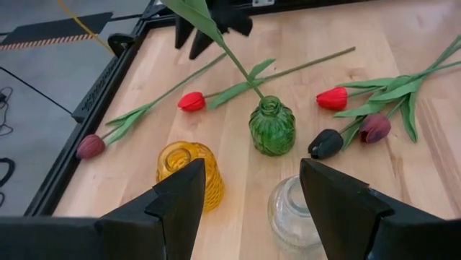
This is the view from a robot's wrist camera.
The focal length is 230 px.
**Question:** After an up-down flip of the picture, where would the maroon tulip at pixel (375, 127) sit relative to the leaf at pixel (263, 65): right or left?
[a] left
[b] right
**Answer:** [b] right

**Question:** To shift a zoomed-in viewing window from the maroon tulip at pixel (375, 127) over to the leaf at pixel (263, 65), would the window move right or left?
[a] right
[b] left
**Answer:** [b] left

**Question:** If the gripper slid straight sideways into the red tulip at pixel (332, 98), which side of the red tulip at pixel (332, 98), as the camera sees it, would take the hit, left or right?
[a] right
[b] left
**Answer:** [b] left

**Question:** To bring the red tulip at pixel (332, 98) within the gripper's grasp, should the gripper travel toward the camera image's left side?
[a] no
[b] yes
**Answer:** [a] no

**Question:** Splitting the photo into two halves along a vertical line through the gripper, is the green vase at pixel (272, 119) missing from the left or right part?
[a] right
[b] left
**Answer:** [b] left

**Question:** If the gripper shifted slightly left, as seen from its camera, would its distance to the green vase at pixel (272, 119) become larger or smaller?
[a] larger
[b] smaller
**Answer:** [a] larger

